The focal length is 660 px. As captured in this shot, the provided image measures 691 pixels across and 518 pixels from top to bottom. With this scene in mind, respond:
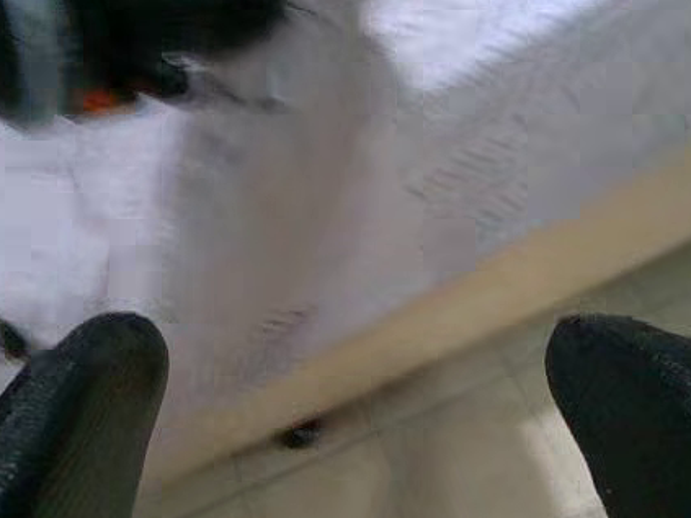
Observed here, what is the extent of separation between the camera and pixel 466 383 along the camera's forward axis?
0.848 m

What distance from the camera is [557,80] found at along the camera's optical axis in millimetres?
524

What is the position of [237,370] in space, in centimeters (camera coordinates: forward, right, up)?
(62.0, -10.3, -10.6)

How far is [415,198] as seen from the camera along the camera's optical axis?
557mm

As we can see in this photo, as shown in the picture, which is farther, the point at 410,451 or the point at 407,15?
the point at 410,451

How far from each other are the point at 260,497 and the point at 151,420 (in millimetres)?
813

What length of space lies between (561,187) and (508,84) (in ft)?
0.424

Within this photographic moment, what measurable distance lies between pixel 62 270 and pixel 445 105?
1.019ft

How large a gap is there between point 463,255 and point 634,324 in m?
0.533

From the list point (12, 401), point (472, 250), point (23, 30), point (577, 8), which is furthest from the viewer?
point (472, 250)

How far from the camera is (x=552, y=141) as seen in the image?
0.562 m

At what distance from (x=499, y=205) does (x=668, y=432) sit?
1.749 feet

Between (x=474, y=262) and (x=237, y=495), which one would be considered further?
(x=237, y=495)

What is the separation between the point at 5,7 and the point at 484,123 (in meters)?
0.379

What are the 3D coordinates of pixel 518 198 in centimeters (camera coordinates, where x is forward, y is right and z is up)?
(59.4, 15.3, 5.3)

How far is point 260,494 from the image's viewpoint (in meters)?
0.851

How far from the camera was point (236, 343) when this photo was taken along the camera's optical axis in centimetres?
59.6

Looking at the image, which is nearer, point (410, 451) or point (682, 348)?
point (682, 348)

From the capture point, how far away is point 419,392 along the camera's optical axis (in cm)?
86.0

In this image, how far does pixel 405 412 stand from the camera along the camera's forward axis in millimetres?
851

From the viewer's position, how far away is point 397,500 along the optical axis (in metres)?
0.796

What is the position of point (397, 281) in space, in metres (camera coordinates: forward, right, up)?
(0.615, 0.048, -0.022)

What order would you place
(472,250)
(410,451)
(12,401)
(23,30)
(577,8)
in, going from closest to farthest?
1. (12,401)
2. (23,30)
3. (577,8)
4. (472,250)
5. (410,451)
